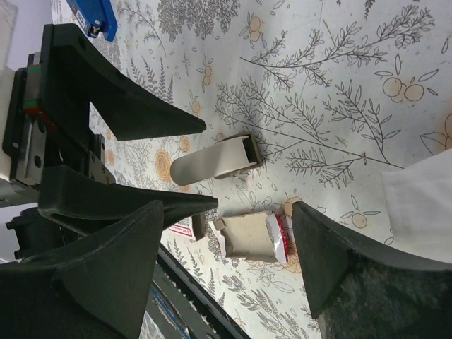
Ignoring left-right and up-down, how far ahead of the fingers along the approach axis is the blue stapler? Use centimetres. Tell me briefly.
Something like 29.4 centimetres.
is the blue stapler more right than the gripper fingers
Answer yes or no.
No
